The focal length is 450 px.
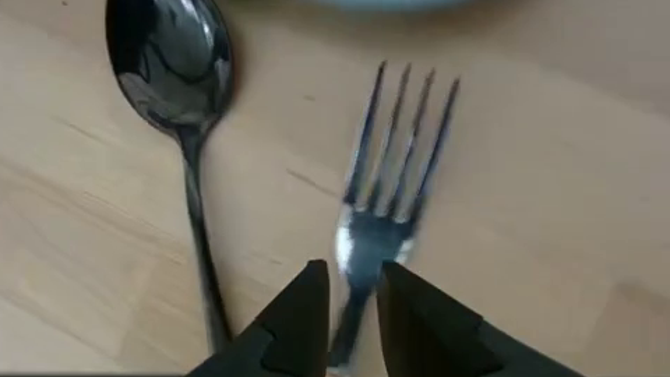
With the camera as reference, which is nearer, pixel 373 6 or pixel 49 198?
pixel 373 6

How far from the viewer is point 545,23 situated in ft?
0.453

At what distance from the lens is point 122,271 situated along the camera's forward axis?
0.498 feet

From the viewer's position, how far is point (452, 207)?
141 millimetres

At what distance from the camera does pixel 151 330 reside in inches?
5.94

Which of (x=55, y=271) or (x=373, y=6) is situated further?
(x=55, y=271)

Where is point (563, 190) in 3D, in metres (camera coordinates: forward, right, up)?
(0.138, 0.068, -0.001)

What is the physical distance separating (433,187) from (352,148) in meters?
0.028

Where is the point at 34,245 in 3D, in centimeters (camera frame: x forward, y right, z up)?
(15.5, -10.7, -2.0)

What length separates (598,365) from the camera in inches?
5.39

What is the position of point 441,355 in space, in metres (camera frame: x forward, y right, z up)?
(0.066, 0.015, -0.024)

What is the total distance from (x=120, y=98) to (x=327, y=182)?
3.00 inches

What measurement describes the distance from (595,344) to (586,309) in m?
0.011

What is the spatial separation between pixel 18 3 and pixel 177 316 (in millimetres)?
123

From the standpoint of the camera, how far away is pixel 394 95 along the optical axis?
14.3 cm

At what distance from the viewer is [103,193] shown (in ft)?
0.500

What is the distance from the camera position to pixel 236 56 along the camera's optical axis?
0.148 metres

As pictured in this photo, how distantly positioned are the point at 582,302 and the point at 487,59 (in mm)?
78

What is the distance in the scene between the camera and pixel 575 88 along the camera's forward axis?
0.138 metres

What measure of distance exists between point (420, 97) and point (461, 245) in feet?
0.154
